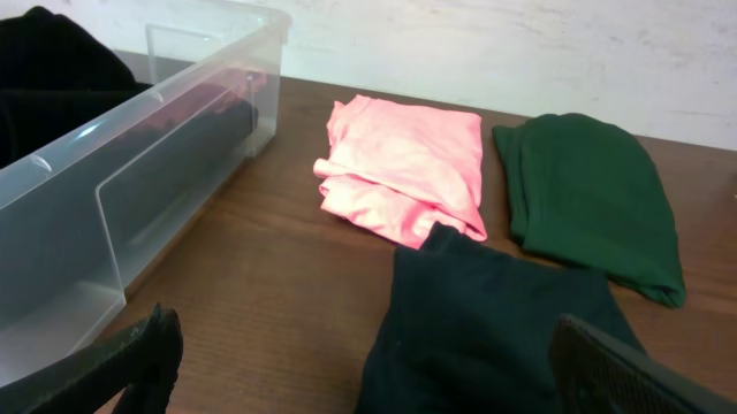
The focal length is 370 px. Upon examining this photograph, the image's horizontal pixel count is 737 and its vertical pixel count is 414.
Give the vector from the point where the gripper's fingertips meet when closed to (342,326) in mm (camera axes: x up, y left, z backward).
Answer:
(-51, 16, -171)

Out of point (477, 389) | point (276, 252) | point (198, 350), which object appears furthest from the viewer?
point (276, 252)

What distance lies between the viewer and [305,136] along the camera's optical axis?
0.46 metres

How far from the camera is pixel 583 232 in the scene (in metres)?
0.32

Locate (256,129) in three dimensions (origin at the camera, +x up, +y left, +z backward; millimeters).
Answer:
(81, 116, -399)

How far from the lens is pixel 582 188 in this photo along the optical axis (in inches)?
14.42

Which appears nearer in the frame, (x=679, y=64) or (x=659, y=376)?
(x=659, y=376)

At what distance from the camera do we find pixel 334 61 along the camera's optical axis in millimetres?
586

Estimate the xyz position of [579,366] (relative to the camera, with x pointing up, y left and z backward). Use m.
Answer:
(-0.036, -0.048, -0.083)

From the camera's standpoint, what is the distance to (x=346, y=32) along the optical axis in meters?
0.56

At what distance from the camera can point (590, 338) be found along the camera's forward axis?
0.08 metres

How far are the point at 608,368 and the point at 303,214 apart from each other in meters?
0.30

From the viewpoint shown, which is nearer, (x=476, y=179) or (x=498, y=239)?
(x=498, y=239)

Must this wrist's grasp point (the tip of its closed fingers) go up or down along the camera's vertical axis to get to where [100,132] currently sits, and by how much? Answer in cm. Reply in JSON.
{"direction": "up", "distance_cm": 7.2}

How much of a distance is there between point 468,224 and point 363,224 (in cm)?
9.4

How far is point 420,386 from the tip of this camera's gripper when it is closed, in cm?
14.5

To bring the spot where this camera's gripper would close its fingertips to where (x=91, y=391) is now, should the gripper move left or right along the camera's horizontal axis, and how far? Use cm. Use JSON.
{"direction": "left", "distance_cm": 4.8}

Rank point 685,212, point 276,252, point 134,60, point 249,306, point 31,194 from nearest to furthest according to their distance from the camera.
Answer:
1. point 31,194
2. point 249,306
3. point 276,252
4. point 685,212
5. point 134,60

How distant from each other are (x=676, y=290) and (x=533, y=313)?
141mm

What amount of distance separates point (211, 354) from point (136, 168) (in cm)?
12.7

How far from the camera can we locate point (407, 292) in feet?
0.88

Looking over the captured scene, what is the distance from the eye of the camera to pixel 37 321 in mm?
193

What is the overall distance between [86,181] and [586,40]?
1.972 feet

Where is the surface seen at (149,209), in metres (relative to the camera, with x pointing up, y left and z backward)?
(-0.003, 0.152, -0.261)

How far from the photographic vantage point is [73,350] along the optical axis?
22.6 cm

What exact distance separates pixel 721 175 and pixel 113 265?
706 millimetres

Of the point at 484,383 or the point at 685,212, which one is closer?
the point at 484,383
